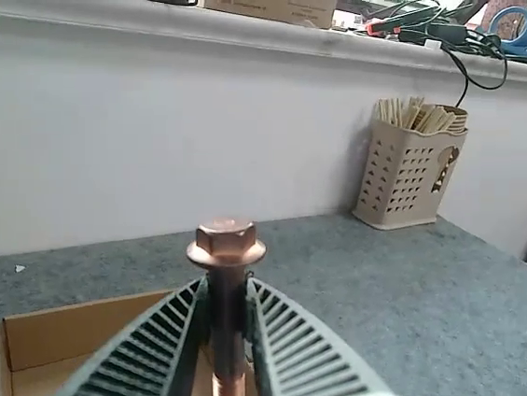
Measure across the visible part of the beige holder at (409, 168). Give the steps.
True size ≈ 15.5 cm
Edge pixels: (398, 227), (418, 133)
Apparent size = sqrt((418 - 398)^2 + (227 - 133)^2) = 96 px
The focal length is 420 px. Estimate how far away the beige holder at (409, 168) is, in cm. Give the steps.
Distance from the camera = focal length * true size / apparent size = 420 * 15.5 / 96 = 67.8 cm
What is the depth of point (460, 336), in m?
0.450
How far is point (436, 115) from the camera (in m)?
0.645
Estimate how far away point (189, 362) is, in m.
0.105
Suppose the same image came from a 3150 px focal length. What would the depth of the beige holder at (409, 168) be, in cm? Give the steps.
Distance from the camera = focal length * true size / apparent size = 3150 * 15.5 / 96 = 508.6 cm
